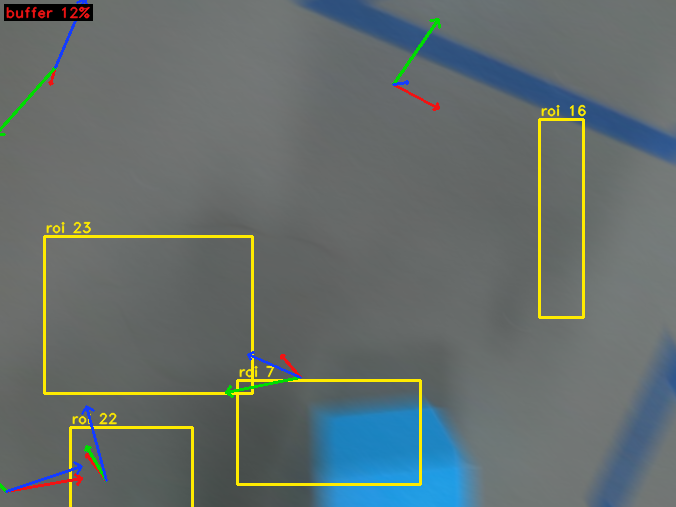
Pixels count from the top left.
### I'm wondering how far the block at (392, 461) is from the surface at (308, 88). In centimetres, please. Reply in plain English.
I'd say 14.1 cm.

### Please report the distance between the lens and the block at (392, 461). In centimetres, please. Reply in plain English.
It's roughly 16.1 cm from the lens.

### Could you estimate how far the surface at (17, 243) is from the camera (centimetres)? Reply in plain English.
Estimated at 19.5 cm.

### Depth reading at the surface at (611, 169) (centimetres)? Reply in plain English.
Roughly 20.3 cm from the viewpoint.

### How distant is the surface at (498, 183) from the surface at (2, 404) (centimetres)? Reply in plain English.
They're about 22.6 cm apart.

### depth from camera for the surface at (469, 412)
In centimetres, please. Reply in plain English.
About 21.3 cm.

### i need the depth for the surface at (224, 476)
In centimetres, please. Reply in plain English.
Close to 21.1 cm.

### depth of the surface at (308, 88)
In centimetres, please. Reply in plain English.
19.3 cm from the camera.

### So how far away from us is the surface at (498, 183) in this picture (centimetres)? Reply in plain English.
Roughly 20.1 cm.

